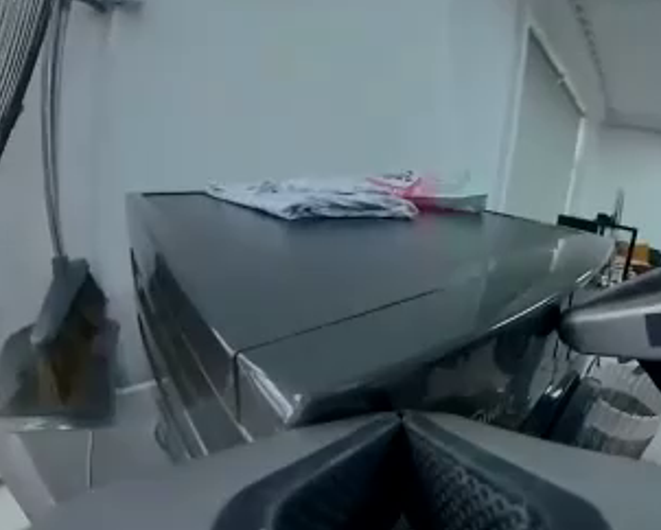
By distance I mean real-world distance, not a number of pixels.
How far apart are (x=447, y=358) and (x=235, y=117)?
0.812 meters

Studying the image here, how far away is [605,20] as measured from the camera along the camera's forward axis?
6.157 ft

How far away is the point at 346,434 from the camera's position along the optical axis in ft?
0.307

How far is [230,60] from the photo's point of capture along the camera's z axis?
0.713m

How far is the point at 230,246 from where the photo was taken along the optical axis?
22.6 cm

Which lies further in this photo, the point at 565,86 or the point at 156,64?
the point at 565,86

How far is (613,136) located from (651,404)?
4870 millimetres

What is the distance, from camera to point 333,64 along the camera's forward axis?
894 mm

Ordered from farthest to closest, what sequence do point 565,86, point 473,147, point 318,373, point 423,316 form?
point 565,86 > point 473,147 > point 423,316 > point 318,373

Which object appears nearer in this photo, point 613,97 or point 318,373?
point 318,373

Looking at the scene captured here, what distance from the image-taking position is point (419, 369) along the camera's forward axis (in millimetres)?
114

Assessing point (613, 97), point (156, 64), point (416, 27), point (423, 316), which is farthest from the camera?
point (613, 97)

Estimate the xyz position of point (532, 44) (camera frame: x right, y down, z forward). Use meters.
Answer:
(1.626, -1.869, 2.088)

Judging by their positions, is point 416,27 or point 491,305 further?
point 416,27

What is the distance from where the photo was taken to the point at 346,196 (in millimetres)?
407

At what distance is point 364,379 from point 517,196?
3.018 meters

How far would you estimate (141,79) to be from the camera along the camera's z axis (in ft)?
2.001

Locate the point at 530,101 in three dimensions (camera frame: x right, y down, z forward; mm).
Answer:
(1668, -1412, 2287)

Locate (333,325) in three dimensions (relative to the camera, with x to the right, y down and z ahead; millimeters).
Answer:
(1, 24, 133)

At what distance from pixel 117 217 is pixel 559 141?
13.803 feet

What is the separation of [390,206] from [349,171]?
2.273ft

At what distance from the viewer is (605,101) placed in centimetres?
354.5

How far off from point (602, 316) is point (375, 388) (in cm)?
13.7
